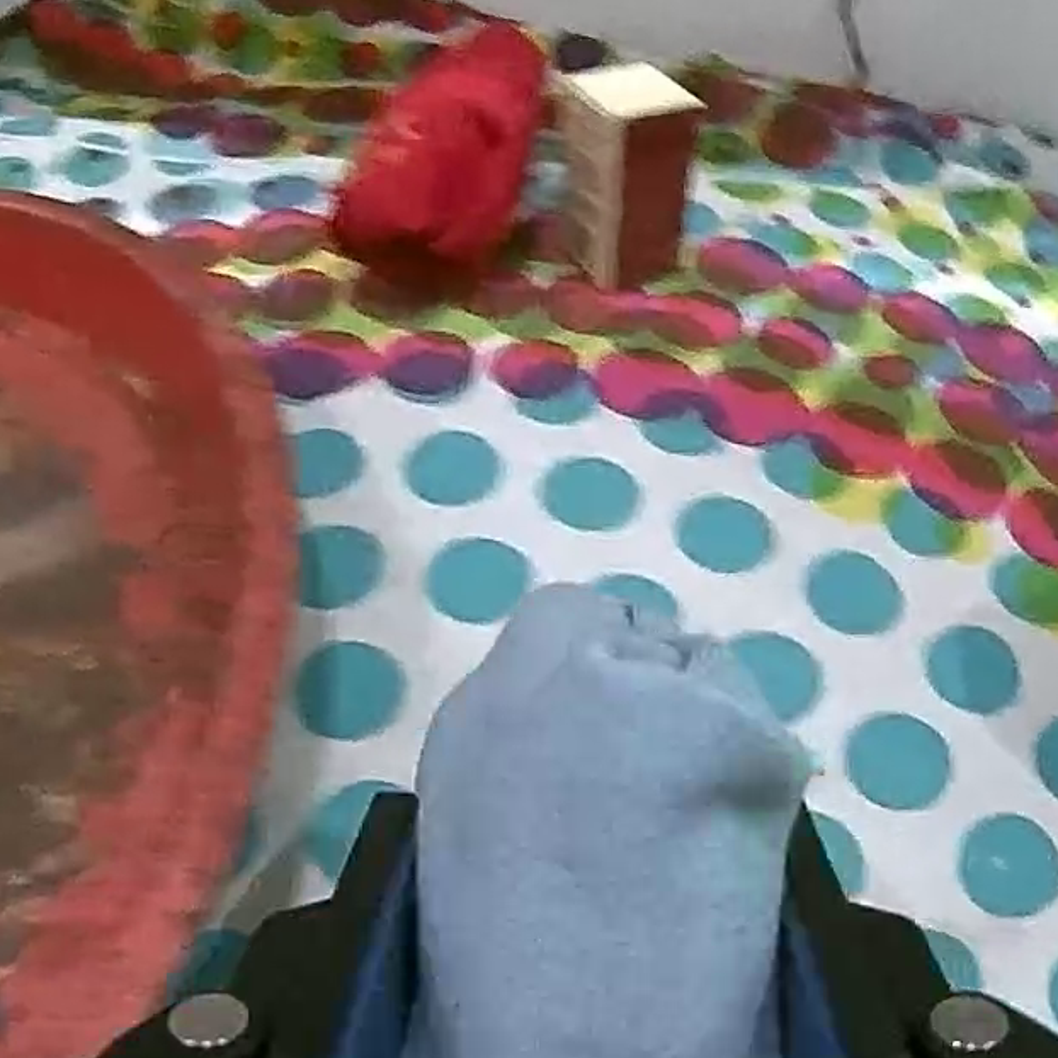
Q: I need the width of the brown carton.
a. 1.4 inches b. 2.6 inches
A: a
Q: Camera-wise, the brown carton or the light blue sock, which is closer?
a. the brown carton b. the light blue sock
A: b
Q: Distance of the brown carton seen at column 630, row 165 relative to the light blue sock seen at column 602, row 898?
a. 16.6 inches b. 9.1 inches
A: b
